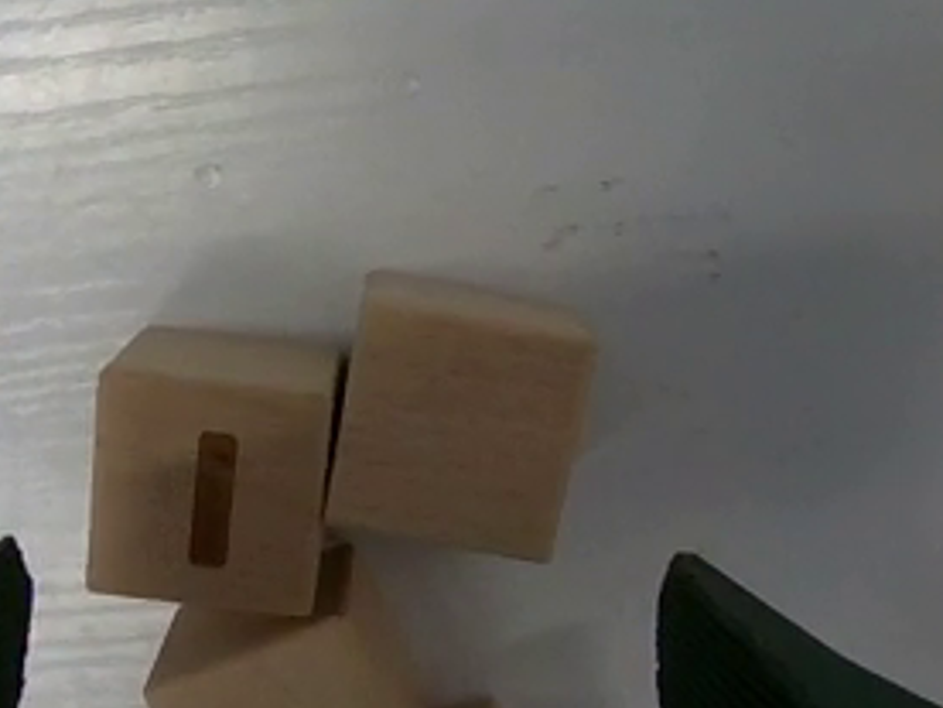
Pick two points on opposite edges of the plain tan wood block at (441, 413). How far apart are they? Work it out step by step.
Physical span ≈ 3.1 cm
Edges: (345, 396), (583, 440)
Span in pixels = √((583 - 345)² + (440 - 396)²) = 242 px
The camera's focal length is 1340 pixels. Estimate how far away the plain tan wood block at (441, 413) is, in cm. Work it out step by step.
Depth = focal length × physical span / span in pixels = 1340 × 3.1 / 242 = 17.2 cm
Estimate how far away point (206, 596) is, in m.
0.177
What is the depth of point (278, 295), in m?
0.195
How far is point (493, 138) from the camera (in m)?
0.190
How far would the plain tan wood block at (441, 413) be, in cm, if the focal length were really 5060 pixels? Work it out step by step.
Depth = focal length × physical span / span in pixels = 5060 × 3.1 / 242 = 64.8 cm
